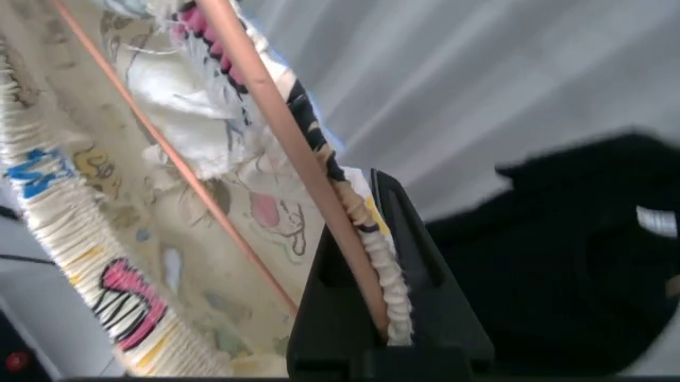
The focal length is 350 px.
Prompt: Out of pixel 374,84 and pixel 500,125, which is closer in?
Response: pixel 500,125

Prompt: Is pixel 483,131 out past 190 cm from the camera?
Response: no

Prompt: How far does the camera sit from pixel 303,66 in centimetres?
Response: 153.2

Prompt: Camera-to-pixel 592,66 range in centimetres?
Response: 85.4

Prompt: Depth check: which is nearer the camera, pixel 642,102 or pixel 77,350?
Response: pixel 77,350

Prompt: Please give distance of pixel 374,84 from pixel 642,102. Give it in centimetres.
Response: 86.2

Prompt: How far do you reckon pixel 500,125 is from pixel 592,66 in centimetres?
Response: 31.1

